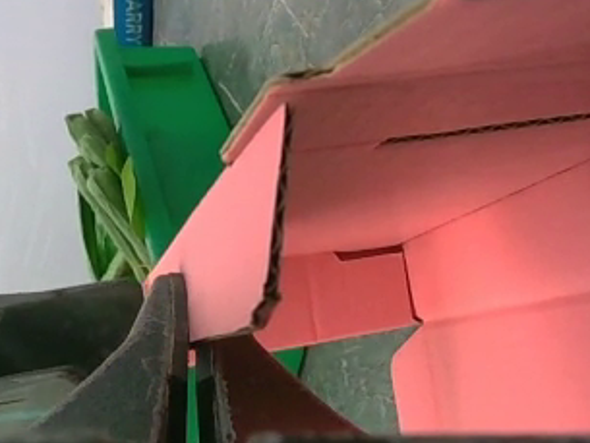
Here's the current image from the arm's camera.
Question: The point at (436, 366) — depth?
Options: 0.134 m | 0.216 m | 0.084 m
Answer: 0.216 m

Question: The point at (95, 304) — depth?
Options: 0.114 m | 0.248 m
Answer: 0.248 m

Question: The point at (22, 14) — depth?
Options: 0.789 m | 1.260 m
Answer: 0.789 m

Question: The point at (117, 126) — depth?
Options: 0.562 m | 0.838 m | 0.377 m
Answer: 0.377 m

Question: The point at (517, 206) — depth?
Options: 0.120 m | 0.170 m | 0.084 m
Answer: 0.170 m

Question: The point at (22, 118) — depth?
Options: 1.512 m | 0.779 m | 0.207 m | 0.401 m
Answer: 0.779 m

